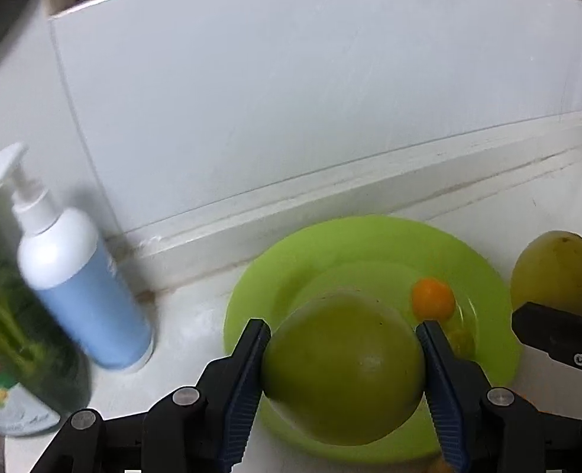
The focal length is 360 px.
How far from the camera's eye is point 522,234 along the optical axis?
322 mm

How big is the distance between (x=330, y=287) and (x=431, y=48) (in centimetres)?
23.6

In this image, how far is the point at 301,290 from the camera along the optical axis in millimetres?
295

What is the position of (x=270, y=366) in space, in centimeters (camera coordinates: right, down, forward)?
(-0.7, 3.6, 9.8)

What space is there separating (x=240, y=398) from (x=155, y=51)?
0.744 ft

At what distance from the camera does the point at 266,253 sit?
12.23 inches

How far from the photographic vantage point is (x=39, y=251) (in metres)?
0.177

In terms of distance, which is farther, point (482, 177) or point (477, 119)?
point (482, 177)

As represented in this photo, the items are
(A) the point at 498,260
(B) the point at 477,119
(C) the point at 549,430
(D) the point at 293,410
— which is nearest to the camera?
(C) the point at 549,430

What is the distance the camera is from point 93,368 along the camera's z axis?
0.861 ft

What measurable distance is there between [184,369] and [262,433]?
0.263 feet

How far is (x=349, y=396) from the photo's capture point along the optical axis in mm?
86

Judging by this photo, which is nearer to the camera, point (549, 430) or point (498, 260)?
point (549, 430)

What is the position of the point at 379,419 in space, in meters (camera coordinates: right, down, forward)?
(0.022, 0.049, 0.086)

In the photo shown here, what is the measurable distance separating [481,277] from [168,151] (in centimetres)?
27.0

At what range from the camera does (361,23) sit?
0.827 feet

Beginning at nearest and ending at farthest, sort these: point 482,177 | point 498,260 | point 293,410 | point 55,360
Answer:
point 293,410 < point 55,360 < point 498,260 < point 482,177

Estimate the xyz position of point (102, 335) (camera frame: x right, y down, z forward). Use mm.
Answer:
(-131, 66, 220)

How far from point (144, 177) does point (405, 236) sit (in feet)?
0.752

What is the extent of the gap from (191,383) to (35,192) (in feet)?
0.559

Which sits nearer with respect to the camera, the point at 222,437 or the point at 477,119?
the point at 222,437

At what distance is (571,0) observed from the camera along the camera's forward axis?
0.940 ft

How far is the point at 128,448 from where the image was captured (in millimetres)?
67
